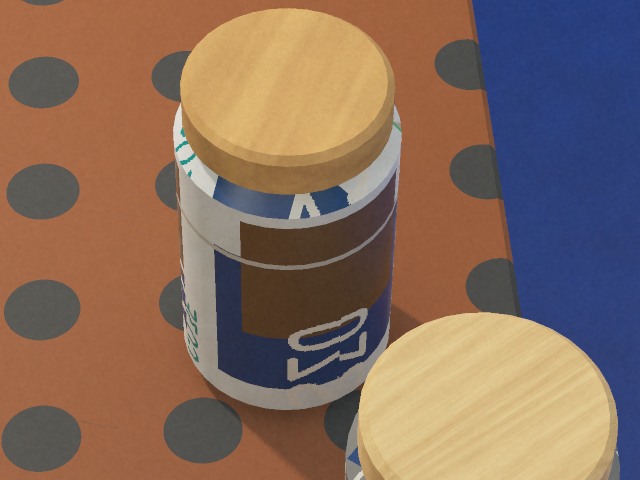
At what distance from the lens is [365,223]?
0.61m

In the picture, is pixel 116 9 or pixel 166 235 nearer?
pixel 166 235

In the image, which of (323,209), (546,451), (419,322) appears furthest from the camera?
(419,322)

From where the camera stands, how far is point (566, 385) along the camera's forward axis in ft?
1.69

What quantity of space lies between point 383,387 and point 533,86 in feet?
3.68

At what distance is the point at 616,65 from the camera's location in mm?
1631

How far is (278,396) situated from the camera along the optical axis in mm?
654

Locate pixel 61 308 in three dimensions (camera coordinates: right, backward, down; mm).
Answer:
(-78, -688, 21)

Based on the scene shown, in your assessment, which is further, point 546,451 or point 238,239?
point 238,239

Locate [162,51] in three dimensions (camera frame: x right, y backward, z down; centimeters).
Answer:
(-5.2, -75.6, -6.2)

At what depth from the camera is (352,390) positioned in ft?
2.18

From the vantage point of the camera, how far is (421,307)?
27.19 inches

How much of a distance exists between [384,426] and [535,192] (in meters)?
1.06

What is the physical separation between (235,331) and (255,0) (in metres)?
0.17

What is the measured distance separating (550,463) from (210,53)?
6.33 inches

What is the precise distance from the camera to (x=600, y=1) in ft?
5.48

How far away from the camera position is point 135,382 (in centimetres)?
67.2
